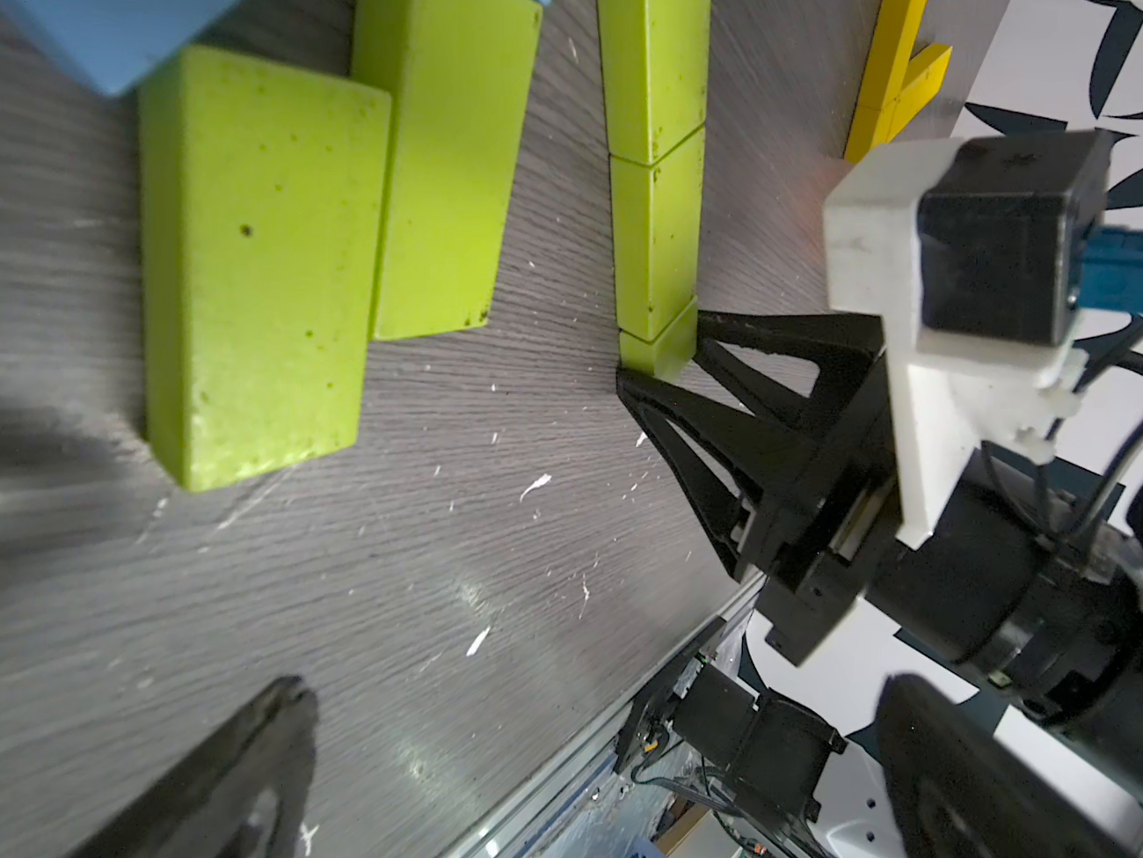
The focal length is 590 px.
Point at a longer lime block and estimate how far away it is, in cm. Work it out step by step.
Pixel: (263, 140)
Edges: (232, 482), (268, 62)
Size in the image = sqrt((268 - 232)^2 + (482 - 62)^2) = 422 px
True size ≈ 5.9 cm
Depth = focal length * true size / size in the image = 590 * 5.9 / 422 = 8.2 cm
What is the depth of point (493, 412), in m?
0.168
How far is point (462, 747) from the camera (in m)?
0.239
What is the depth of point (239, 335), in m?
0.089
